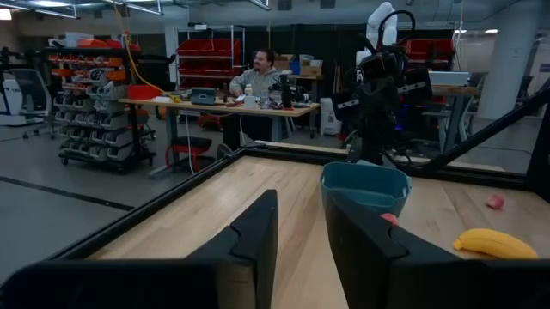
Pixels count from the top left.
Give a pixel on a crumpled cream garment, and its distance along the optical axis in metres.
There isn't a crumpled cream garment in this view.
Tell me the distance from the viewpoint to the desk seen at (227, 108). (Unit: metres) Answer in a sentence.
The camera is separated from the desk seen at (227, 108) by 2.21 m.
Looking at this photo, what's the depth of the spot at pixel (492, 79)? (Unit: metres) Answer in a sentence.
The distance from the camera to the spot at pixel (492, 79) is 3.88 m.
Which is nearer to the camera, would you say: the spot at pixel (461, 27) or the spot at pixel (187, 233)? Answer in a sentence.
Checking the spot at pixel (461, 27) against the spot at pixel (187, 233), the one with less depth is the spot at pixel (187, 233).
